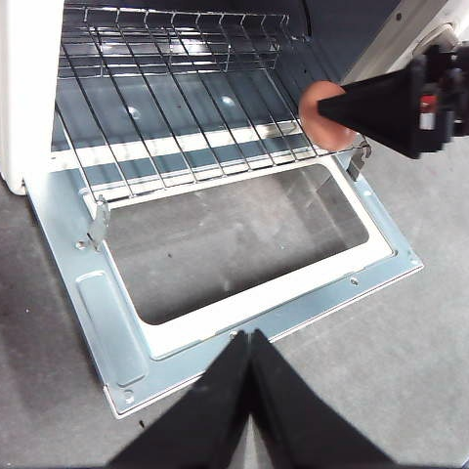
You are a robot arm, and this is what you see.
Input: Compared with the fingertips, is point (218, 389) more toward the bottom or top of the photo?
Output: Bottom.
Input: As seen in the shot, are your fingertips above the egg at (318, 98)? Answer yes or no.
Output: No.
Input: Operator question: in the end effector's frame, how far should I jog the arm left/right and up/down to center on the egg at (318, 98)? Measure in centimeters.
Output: 5.2 centimeters to the right, then 5.0 centimeters up.
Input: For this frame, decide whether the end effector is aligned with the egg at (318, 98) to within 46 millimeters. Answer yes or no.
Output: No.
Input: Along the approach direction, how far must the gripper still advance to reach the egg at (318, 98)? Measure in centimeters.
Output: 26.0 centimeters.
